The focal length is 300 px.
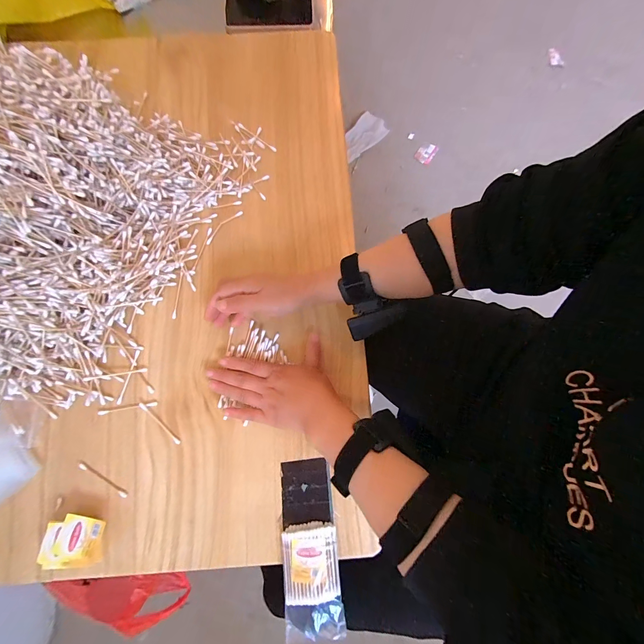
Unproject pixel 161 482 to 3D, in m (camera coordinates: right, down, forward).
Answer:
(-0.199, 0.199, 0.369)

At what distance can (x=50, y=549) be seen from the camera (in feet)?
1.094

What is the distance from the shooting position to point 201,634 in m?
0.812

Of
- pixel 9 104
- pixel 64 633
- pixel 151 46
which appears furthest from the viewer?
pixel 64 633

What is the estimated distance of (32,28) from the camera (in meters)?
0.528

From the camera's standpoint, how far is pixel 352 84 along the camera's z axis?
1.256 metres

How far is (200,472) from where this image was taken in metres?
0.366

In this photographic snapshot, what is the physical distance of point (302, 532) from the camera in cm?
34.8

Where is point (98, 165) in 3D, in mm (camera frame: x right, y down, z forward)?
(-283, -198, 377)

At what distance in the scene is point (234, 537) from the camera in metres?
0.355

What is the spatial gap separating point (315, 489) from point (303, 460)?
0.121ft

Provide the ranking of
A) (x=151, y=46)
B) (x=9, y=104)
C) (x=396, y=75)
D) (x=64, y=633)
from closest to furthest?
(x=9, y=104) < (x=151, y=46) < (x=64, y=633) < (x=396, y=75)

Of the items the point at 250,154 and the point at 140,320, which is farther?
the point at 250,154

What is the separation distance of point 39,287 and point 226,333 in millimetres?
220

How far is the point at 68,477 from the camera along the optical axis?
1.206 ft

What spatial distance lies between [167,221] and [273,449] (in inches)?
13.47

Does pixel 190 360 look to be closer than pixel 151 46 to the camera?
Yes

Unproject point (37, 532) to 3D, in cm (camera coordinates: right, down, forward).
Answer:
(-35.8, 26.6, 37.5)

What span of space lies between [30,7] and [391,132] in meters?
0.942

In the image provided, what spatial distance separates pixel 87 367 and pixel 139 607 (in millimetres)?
631

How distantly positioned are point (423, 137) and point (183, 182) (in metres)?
0.993

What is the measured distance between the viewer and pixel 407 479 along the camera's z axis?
248 mm

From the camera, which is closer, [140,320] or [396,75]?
[140,320]
